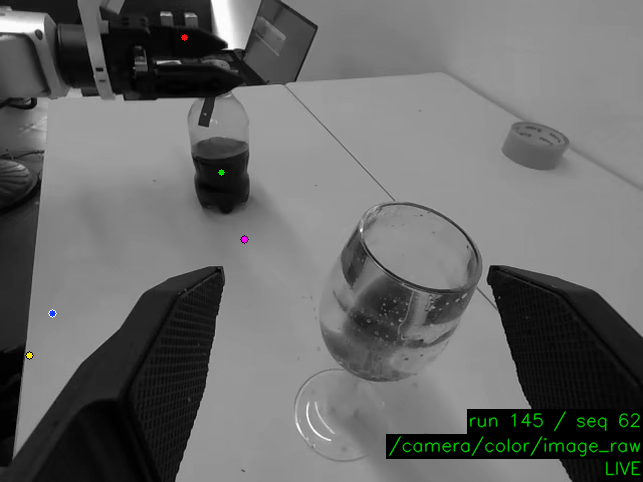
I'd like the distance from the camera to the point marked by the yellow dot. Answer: Maybe 29.9 centimeters.
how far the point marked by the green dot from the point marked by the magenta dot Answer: That's roughly 7.3 centimeters.
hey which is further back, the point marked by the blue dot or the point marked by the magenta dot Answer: Looks like the point marked by the magenta dot.
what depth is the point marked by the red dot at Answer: It's roughly 34.8 centimeters from the lens.
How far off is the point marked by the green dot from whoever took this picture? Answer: Looks like 39.8 centimeters.
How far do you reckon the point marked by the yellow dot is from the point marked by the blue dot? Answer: About 4.0 centimeters, straight-line.
